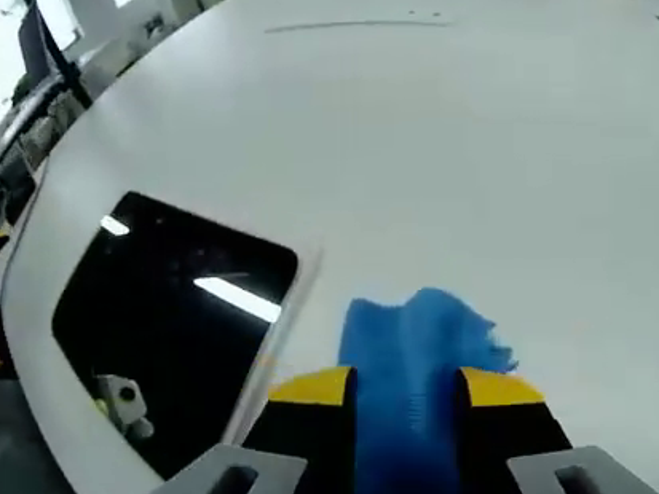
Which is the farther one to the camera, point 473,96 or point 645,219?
point 473,96

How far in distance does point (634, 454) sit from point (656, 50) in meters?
0.464

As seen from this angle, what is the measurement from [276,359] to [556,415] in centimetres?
13.7

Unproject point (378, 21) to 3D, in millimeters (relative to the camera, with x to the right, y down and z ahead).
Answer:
(53, -293, 364)

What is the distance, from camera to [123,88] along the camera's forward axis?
54.7cm

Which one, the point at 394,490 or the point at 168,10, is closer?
the point at 394,490

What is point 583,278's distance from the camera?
0.137 meters

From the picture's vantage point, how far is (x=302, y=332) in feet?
0.561

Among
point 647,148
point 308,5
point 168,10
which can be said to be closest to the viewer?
point 647,148

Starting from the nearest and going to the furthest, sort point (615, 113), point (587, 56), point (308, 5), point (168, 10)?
point (615, 113), point (587, 56), point (308, 5), point (168, 10)

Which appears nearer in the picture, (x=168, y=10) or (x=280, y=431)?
(x=280, y=431)

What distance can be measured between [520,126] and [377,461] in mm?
228

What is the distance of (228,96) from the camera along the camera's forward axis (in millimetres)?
342

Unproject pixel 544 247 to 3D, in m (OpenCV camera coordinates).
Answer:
(0.114, 0.002, 0.153)

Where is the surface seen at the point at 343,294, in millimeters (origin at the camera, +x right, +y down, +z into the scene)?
(7, 25, 176)

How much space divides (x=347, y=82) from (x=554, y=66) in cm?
20.5

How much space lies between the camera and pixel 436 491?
3.50 inches

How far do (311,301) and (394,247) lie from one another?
54mm

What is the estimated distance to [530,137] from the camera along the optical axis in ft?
0.639

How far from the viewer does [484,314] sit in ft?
0.483

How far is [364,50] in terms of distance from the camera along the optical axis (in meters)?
0.322

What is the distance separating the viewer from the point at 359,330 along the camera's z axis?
137 millimetres

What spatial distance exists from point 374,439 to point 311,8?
594 millimetres
